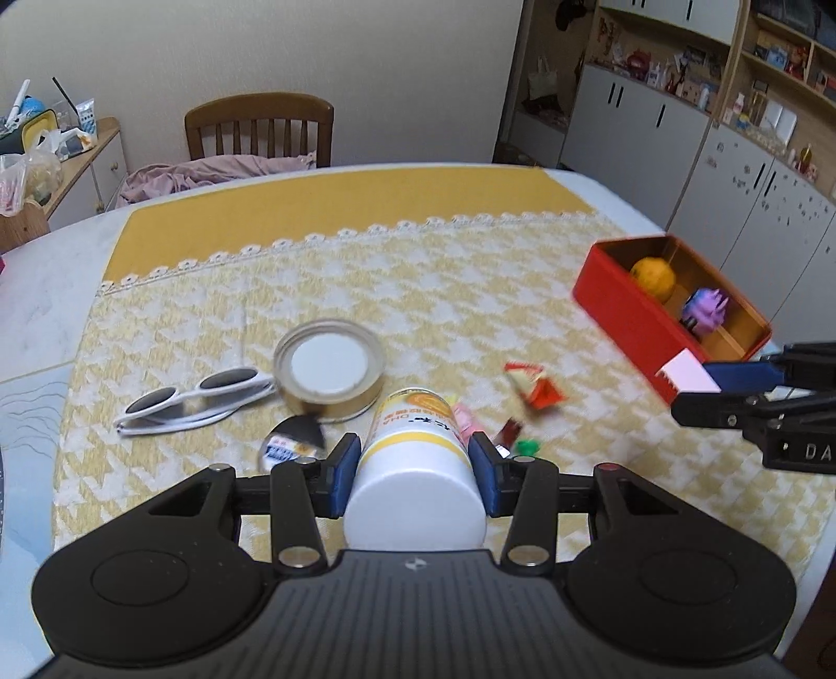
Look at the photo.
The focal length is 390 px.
<question>Consider two statements: the purple toy is to the right of the round gold lid, and the purple toy is to the left of the round gold lid. Which statement fails, the first claim or the second claim?
[a] the second claim
[b] the first claim</question>
<answer>a</answer>
<question>If the arm was aimed at the round gold lid but stopped at the purple toy, on which side of its target did it miss, left or right?
[a] left
[b] right</question>
<answer>b</answer>
